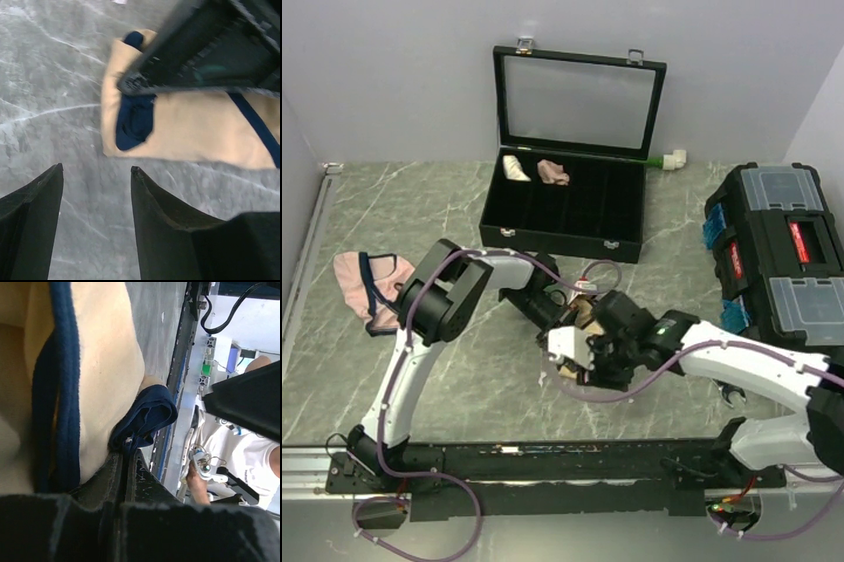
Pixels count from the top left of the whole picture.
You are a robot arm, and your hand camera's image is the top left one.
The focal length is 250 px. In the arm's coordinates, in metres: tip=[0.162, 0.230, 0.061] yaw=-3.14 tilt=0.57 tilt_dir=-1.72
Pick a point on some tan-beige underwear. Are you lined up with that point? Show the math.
Tan-beige underwear: pixel (203, 125)
Where the gripper would land: (91, 142)
Offset right in the image ≈ 0.083 m
Offset up in the image ≈ 0.015 m
Image right, in the arm's axes = (cos(yaw), sin(yaw)) = (cos(-3.14), sin(-3.14)) = (-1.000, -0.002)
Image up, in the arm's axes = (-sin(yaw), cos(yaw)) = (0.002, -1.000)
Move = offset right * image right + offset up * image up = 0.083 * (-1.000, -0.002) + 0.015 * (0.002, -1.000) = (-0.083, -0.015) m
Target = tip + move = (0.162, 0.230) + (-0.083, -0.015) = (0.079, 0.215) m
Length of the move = sqrt((-0.083)^2 + (-0.015)^2) = 0.084 m
Lined up (within 0.02 m)? 0.084 >= 0.02, so no
